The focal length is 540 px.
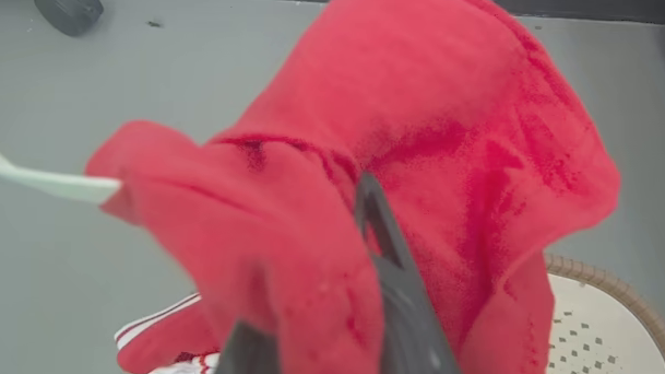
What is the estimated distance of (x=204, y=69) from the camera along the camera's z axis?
1.884ft

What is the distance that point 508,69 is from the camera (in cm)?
14.4

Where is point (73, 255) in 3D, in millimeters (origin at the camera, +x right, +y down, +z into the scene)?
(-225, 60, 465)

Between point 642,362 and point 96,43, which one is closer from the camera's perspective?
point 642,362

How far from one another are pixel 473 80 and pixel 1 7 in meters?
0.625

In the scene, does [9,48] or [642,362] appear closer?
[642,362]

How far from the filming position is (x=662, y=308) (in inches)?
19.66

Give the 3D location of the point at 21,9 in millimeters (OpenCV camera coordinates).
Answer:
(-348, -199, 584)

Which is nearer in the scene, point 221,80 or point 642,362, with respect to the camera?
point 642,362

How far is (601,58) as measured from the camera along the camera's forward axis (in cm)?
64.7

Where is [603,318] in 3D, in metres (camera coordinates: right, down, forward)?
(0.185, 0.090, 0.362)

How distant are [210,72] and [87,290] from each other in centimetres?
25.4

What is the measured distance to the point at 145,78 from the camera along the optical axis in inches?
22.03

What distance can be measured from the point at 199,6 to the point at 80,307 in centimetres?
36.0

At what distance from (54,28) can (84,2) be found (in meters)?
0.055

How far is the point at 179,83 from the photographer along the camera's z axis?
562 mm

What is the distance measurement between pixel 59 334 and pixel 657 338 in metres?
0.439

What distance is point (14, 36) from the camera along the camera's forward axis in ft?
1.854

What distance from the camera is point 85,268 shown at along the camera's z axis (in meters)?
0.461

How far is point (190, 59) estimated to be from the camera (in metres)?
0.577

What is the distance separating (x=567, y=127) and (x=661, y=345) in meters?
0.262
